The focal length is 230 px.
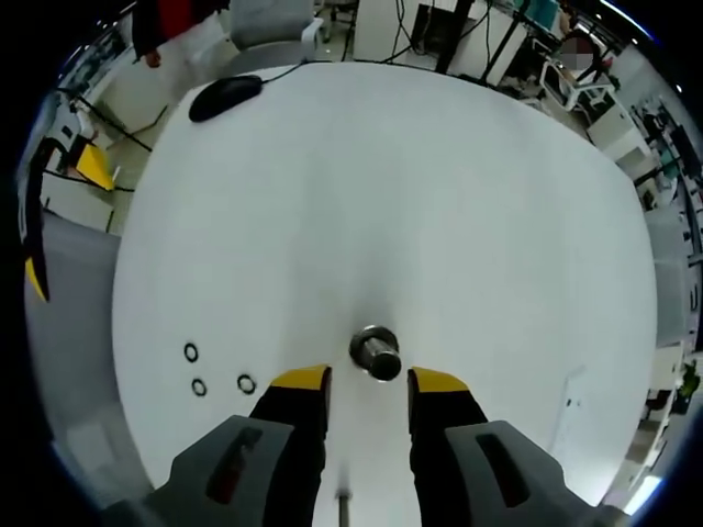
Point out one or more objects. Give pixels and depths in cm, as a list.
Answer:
- large upright bolt (376,352): 11.4 cm
- black mouse (225,97): 20.3 cm

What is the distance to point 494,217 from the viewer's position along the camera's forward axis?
0.205 metres

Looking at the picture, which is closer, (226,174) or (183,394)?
(183,394)

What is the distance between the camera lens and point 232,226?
0.618ft

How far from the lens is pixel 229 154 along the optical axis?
20.4 cm

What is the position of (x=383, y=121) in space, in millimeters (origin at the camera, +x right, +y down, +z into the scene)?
(27, -164, 221)

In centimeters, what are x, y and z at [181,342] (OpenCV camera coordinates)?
(-16.7, 6.9, 16.4)

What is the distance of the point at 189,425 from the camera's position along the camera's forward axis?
146mm

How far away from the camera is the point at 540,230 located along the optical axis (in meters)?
0.207

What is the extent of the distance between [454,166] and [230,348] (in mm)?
276

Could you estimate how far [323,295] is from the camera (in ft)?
0.595

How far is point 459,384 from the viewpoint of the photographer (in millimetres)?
83

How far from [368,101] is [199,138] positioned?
0.715ft

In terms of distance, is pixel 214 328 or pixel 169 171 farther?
pixel 169 171

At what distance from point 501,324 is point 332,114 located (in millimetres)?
280

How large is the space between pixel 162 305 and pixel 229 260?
0.312 feet

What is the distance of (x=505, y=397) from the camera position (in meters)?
0.169

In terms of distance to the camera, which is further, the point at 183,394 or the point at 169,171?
the point at 169,171
